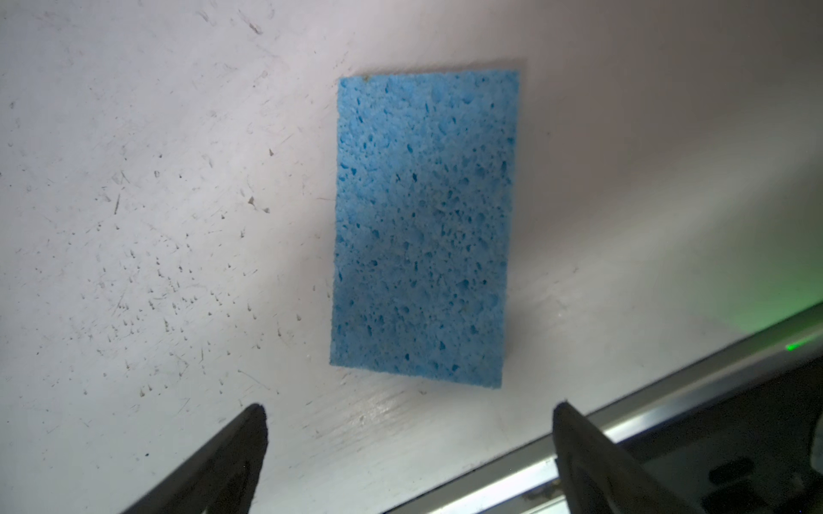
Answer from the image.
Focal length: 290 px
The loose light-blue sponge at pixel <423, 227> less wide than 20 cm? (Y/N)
Y

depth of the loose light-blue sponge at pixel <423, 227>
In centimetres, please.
Somewhere near 11.9 cm.

